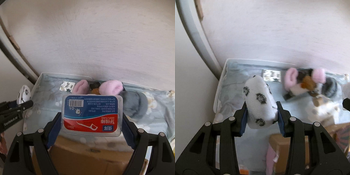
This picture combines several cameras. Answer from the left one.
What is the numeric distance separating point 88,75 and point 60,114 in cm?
25.5

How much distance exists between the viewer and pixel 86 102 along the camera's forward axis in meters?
0.10

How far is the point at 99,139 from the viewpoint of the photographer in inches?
9.27

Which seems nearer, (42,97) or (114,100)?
(114,100)

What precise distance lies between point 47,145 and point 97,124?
57 millimetres

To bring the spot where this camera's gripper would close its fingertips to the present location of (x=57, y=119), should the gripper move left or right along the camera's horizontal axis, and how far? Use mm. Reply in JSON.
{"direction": "left", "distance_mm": 40}

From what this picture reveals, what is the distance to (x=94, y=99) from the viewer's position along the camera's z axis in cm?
9.5

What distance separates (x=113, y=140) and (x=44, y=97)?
13.01 inches

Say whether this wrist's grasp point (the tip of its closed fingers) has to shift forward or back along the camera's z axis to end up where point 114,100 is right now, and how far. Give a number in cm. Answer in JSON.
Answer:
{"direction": "back", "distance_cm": 3.7}

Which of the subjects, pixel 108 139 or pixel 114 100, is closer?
pixel 114 100

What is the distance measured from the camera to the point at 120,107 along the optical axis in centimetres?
8.8

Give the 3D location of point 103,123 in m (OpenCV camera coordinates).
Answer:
(0.017, 0.040, 0.085)

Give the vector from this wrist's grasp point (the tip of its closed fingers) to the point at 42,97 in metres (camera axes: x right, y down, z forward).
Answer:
(-0.213, 0.003, 0.212)

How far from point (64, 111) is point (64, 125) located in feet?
0.06

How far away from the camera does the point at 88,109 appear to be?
9.1 cm

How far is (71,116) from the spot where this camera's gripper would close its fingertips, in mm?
44

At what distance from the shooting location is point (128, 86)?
0.959 feet

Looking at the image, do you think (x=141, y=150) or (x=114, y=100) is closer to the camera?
(x=141, y=150)

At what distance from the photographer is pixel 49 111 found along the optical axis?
30.9cm

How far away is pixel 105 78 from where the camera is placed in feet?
1.04

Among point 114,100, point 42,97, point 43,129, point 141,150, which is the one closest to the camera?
point 141,150

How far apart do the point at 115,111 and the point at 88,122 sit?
3.3cm

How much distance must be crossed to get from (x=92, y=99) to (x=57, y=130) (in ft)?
0.18

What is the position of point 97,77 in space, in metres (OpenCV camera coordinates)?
(0.042, -0.039, 0.330)

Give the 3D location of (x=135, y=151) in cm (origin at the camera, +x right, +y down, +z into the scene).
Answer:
(3.6, 4.8, 4.0)

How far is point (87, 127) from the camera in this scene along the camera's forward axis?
3.39 inches

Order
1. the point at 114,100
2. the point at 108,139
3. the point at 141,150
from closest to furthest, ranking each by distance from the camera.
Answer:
the point at 141,150
the point at 114,100
the point at 108,139
